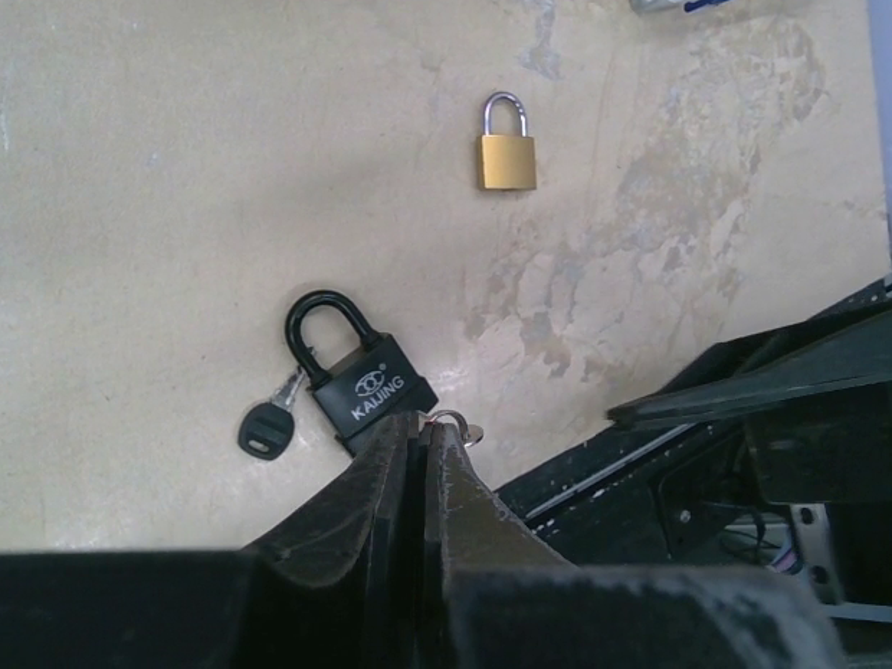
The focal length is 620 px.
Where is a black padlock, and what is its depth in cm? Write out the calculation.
Location: (371, 387)
Edges: (310, 387), (392, 337)
Apparent size = sqrt((392 - 310)**2 + (387 - 337)**2) = 96 px
Actual size ~ 4.9 cm
Distance = focal length * actual size / apparent size = 620 * 4.9 / 96 = 31.6 cm
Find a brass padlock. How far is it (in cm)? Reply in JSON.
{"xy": [507, 151], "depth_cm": 36.0}
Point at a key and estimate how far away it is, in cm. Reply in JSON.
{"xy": [265, 432], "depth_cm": 31.6}
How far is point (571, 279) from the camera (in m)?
0.405
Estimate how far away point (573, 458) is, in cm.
42.1
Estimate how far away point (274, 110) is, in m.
0.308
